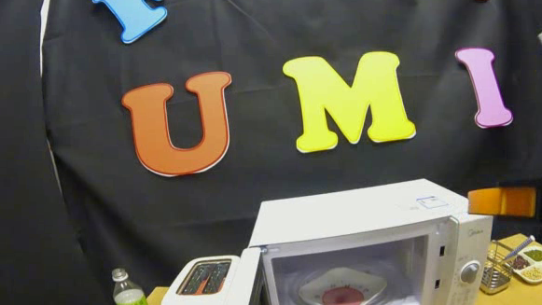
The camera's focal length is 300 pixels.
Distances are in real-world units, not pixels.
Could you work out the distance between pixel 369,301 and pixel 70,260? Reply in plain English.
Looks like 75.9 centimetres.
Pixel 325,76 to pixel 288,130, how far? Reply in plain English.
I get 19.8 centimetres.
how far away is pixel 369,301 from the camera in this shot
Reply in plain English.
Around 46.4 centimetres.
Which one is more distant from the lens: pixel 401,177 or pixel 287,295? Reply in plain English.
I think pixel 401,177.
I want to know how far pixel 288,130 is from the camera. Reply in plain English.
77.2 centimetres, roughly.
How far is pixel 70,260 from where the picture was taken? Reply in plain English.
It's roughly 63.2 centimetres from the lens.
does the camera sit more than 40 centimetres from pixel 201,175
Return a boolean.
True
